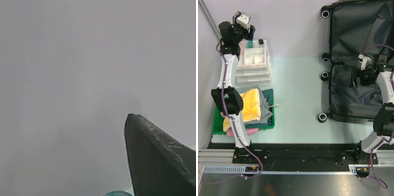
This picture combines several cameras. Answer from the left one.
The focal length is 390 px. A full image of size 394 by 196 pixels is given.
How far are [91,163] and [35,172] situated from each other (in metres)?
0.066

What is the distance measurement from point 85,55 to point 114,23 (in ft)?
0.118

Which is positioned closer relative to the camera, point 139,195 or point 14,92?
point 139,195

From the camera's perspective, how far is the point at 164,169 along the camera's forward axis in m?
0.101

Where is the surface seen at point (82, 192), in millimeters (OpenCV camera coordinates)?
(-20, 112, 471)

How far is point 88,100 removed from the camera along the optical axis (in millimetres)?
363

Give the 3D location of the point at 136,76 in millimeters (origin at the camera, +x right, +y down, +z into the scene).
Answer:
(36, -21, 370)

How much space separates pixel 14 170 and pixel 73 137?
6.8 centimetres

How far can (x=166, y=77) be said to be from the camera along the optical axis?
390 mm

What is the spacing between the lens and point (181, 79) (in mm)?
401

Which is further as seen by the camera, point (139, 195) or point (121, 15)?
point (121, 15)

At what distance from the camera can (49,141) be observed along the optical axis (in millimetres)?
378

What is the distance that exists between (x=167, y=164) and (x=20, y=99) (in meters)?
0.243

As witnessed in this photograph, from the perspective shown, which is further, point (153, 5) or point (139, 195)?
point (153, 5)

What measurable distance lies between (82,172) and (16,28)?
217 millimetres

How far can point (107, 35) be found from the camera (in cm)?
32.0

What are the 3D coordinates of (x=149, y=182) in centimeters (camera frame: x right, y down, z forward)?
(1.4, 2.4, 11.5)

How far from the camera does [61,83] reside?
0.334 metres

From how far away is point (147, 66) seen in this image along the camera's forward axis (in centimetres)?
36.7

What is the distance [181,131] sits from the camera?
46.6cm

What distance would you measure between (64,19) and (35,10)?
1.04 inches
